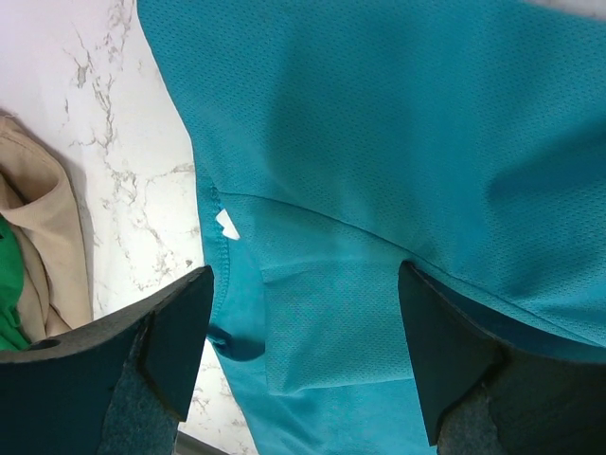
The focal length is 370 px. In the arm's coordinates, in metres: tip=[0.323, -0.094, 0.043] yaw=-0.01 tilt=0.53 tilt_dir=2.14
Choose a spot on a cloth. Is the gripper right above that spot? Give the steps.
Cloth: pixel (369, 135)
Where the gripper would land: (316, 254)
Gap right in the picture ~ 0.021 m
Gap up in the picture ~ 0.055 m
Picture right, in the arm's axes = (cos(yaw), sin(yaw)) = (cos(-0.01), sin(-0.01)) = (1.000, -0.010)
Picture up, in the arm's axes = (-sin(yaw), cos(yaw)) = (0.010, 1.000)
Move = gap right * picture right + gap up * picture up = 0.021 * (1.000, -0.010) + 0.055 * (0.010, 1.000) = (0.022, 0.055) m
New position = tip + move = (0.323, -0.094) + (0.022, 0.055) = (0.345, -0.039) m
Length of the move = sqrt(0.022**2 + 0.055**2) = 0.059 m
Lined up (within 0.02 m)? 0.059 >= 0.02, so no
